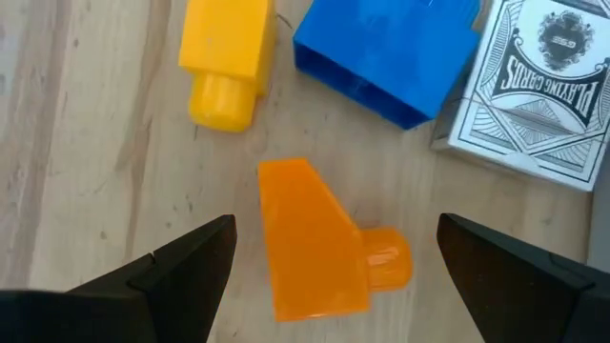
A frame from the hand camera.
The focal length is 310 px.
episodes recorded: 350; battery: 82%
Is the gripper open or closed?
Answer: It's open
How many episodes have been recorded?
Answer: 350 episodes have been recorded.
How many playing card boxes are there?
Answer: Just one
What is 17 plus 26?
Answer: It's 43
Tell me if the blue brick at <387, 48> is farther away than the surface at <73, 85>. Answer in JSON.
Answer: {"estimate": false}
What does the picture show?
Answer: A dark two-fingered gripper is over a wooden surface with orange, yellow and blue toy bricks and a box of playing cards.
